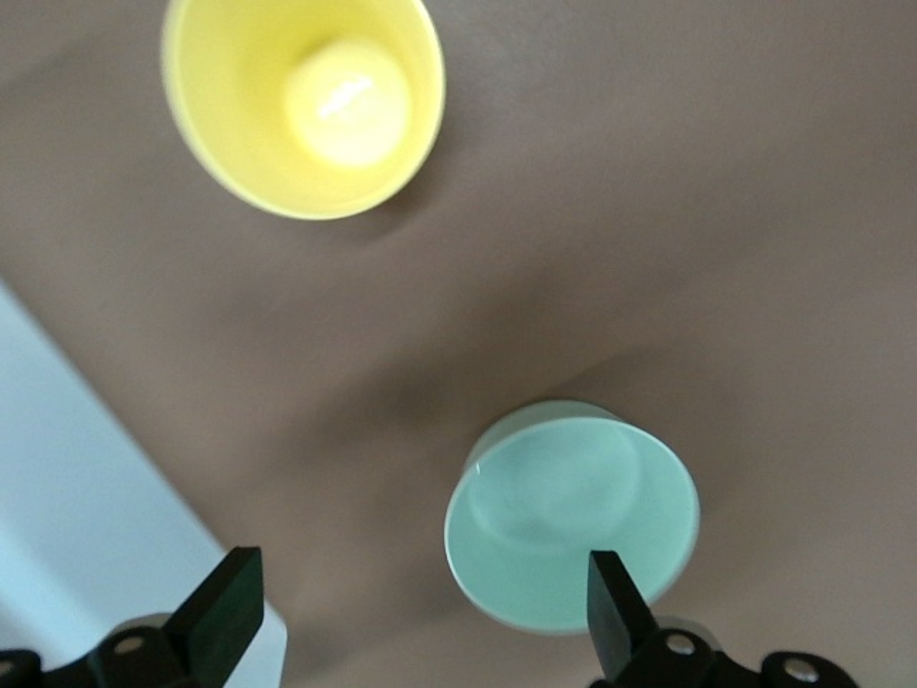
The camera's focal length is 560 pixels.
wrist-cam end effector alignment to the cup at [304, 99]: Left 50 mm / up 153 mm
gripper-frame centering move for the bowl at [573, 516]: Right 72 mm / down 44 mm
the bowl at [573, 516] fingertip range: 167 mm
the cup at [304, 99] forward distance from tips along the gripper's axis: 60 mm
